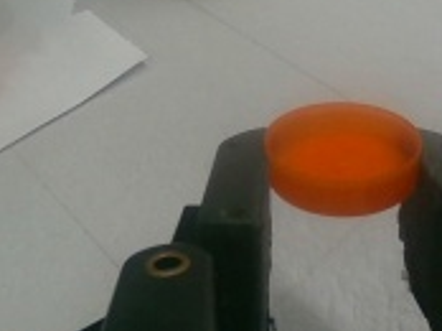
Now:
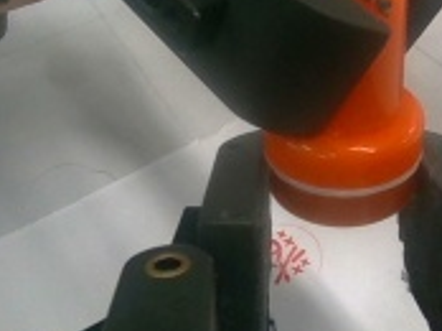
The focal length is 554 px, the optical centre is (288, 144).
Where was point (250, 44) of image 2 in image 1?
on the gripper
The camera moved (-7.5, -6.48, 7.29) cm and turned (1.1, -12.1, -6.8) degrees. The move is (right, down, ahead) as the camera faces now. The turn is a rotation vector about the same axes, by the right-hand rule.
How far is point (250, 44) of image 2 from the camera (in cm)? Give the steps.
In image 1: it moves with the camera, so can't triangulate
Estimated depth ≈ 6.9 cm
